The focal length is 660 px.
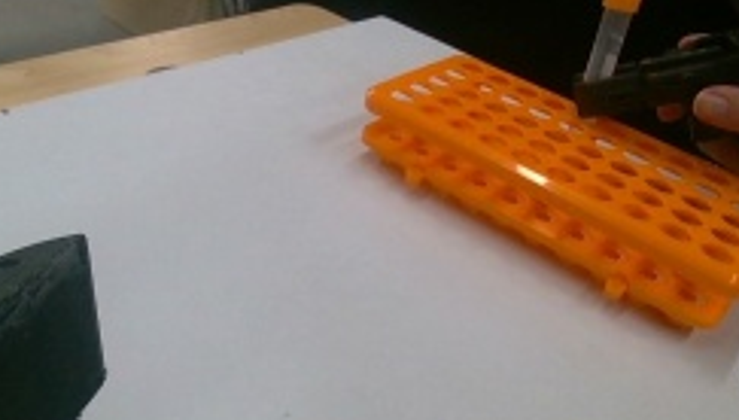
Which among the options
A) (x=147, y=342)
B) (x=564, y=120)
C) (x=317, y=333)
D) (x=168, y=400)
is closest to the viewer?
(x=168, y=400)

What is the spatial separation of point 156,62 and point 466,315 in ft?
1.18

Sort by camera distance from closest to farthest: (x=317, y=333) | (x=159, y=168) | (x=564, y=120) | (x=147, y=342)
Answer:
(x=147, y=342)
(x=317, y=333)
(x=159, y=168)
(x=564, y=120)

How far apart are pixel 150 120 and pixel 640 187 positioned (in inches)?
12.16

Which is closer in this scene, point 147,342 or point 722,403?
point 147,342

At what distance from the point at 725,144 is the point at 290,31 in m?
0.41

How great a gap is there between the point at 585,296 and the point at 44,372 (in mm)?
337

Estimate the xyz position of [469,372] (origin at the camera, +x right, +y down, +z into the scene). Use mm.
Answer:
(47, 76, 306)

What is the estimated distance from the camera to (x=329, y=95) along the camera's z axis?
1.706ft

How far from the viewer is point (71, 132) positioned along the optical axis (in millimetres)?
410

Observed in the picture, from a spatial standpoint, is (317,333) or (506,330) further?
(506,330)

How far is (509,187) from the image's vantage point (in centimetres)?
40.1

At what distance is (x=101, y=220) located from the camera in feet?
1.14

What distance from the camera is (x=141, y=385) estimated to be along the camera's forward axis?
265 mm

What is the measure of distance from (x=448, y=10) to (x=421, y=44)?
0.74 meters

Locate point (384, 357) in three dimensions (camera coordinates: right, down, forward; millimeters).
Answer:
(7, 69, 304)

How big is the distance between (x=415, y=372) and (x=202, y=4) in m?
1.77

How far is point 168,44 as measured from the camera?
0.59 meters

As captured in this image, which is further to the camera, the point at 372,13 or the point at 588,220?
the point at 372,13

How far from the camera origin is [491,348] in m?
0.32

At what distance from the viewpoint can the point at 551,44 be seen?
1187 millimetres

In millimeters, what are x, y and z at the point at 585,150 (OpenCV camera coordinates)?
(133, -36, 413)

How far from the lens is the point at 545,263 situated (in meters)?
0.39
